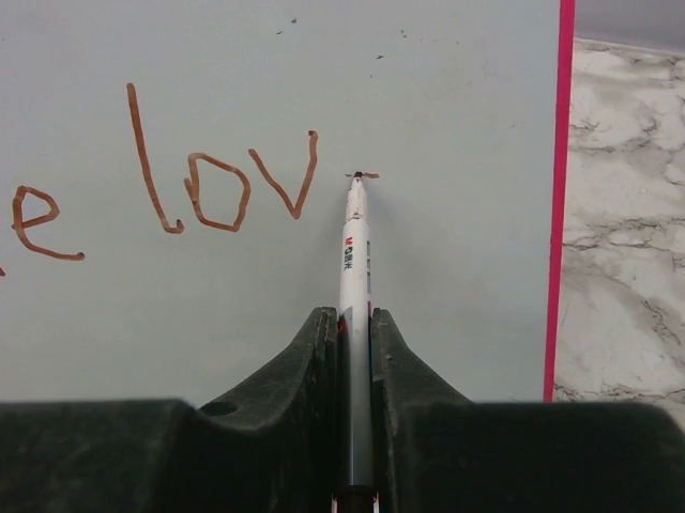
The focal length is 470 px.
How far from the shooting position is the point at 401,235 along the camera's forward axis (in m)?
0.21

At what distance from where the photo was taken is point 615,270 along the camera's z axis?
358 mm

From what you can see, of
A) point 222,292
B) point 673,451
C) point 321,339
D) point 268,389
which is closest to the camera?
point 673,451

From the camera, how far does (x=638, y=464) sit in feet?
0.10

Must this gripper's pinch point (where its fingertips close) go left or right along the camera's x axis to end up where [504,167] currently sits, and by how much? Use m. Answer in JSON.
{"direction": "right", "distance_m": 0.067}

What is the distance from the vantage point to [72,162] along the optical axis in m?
0.19

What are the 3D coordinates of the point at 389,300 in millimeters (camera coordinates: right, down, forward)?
(23, 21, 223)

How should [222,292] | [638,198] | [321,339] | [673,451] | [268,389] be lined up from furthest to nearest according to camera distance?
[638,198] → [222,292] → [321,339] → [268,389] → [673,451]

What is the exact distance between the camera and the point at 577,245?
37.1 cm

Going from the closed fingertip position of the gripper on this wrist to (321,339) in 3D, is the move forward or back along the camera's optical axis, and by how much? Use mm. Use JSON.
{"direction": "back", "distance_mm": 36}

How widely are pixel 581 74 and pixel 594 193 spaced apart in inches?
5.50

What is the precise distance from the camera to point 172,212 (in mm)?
201

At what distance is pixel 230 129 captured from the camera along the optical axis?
18.7 centimetres

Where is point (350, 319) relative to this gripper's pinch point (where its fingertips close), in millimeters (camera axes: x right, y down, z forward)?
(-2, -2, -16)

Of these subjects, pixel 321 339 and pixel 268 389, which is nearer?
pixel 268 389

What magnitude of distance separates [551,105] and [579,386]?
8.95 inches

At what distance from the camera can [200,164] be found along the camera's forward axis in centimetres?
19.2

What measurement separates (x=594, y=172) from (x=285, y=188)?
1.048 feet

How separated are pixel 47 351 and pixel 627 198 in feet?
1.40

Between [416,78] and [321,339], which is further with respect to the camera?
[416,78]

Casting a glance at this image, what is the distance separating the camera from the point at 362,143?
0.19m

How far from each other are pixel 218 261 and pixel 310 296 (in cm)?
4.5

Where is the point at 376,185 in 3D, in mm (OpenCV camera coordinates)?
(15, -31, 200)

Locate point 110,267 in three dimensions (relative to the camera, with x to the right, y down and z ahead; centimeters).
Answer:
(-10.2, 0.5, 21.1)

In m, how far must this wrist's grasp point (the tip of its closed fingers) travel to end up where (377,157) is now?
0.08

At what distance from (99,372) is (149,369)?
2.4cm

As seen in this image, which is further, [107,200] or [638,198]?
[638,198]
